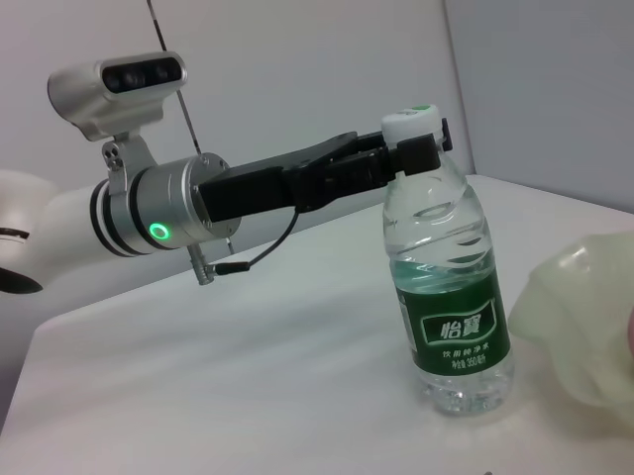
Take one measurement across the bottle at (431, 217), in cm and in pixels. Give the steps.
Actual size ≈ 17.7 cm
Endpoints: (406, 110), (478, 411)
Size in pixels = sqrt((478 - 406)^2 + (411 - 110)^2) = 309 px
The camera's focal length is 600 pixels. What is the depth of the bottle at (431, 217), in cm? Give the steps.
Distance = focal length * actual size / size in pixels = 600 * 17.7 / 309 = 34.4 cm
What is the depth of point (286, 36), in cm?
72.3
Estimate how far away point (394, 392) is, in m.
0.39
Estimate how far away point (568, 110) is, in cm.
62.1
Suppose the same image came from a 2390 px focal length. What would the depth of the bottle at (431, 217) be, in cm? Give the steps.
Distance = focal length * actual size / size in pixels = 2390 * 17.7 / 309 = 136.9 cm
